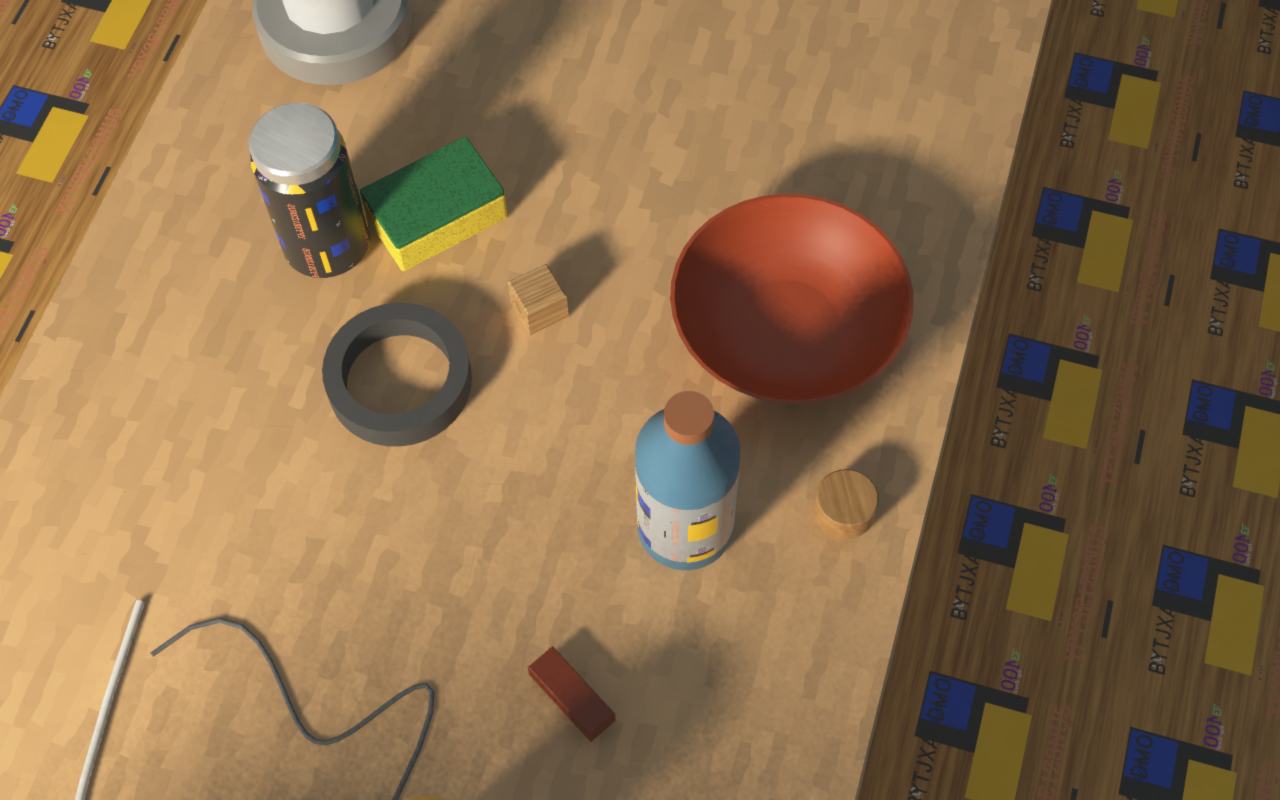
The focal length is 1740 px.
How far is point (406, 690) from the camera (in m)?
1.139
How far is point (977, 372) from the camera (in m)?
1.932
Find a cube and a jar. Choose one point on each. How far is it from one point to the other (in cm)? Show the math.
Cube: pixel (538, 299), depth ≈ 124.0 cm
Jar: pixel (309, 189), depth ≈ 118.2 cm
Gap in the image plane ≈ 16.8 cm
Depth gap = 124.0 - 118.2 = 5.8 cm
Straight-line distance = √(gap in the image plane² + depth gap²) = √(16.8² + 5.8²) = 17.8 cm
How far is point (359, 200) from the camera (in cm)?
125.1
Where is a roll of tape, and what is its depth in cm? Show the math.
Pixel: (377, 330)
Opposite edges: (328, 397), (467, 351)
Span in the image = √((467 - 328)² + (397 - 351)²) = 146 px
Physical span ≈ 10.2 cm
Distance from the camera = focal length · physical span / span in the image = 1740 · 10.2 / 146 = 121.6 cm
